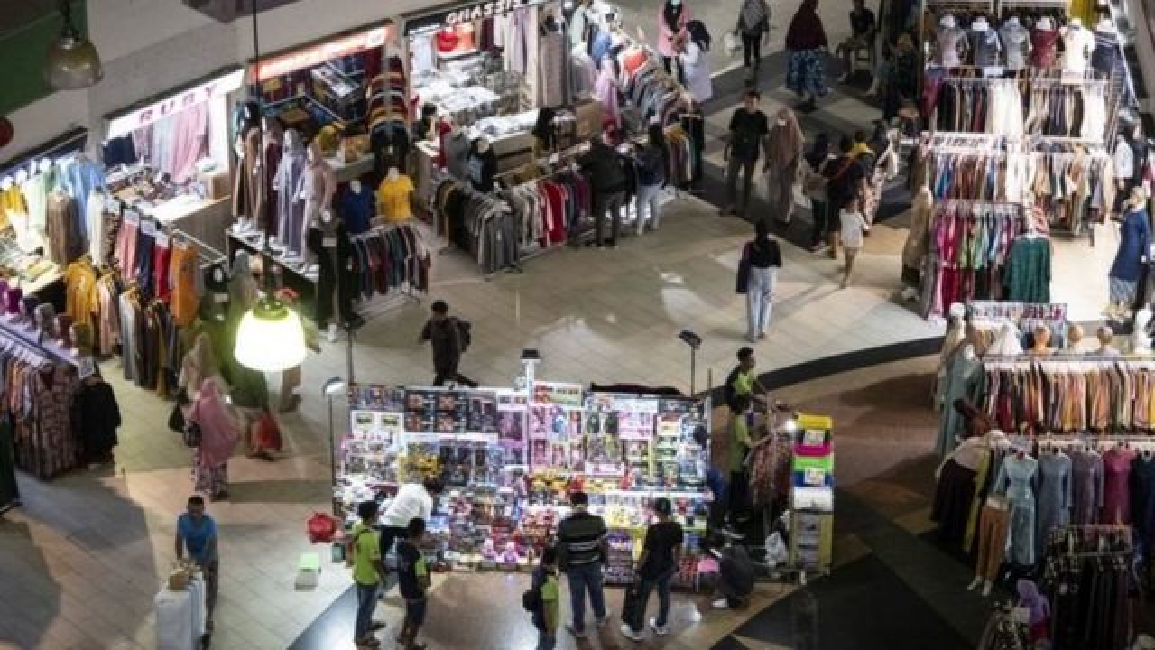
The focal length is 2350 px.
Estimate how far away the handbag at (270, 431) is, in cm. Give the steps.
Edge pixels: (266, 410), (269, 453)
Actual span ≈ 40.8 cm
Span in the image = sqrt((269 - 266)^2 + (453 - 410)^2) = 43 px
Distance from the camera = focal length * actual span / span in the image = 2350 * 40.8 / 43 = 2229.8 cm
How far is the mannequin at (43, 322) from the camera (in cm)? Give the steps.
Edge pixels: (42, 302), (49, 340)
Actual span ≈ 36.7 cm
Span in the image = sqrt((49 - 42)^2 + (340 - 302)^2) = 39 px
Distance from the camera = focal length * actual span / span in the image = 2350 * 36.7 / 39 = 2211.4 cm
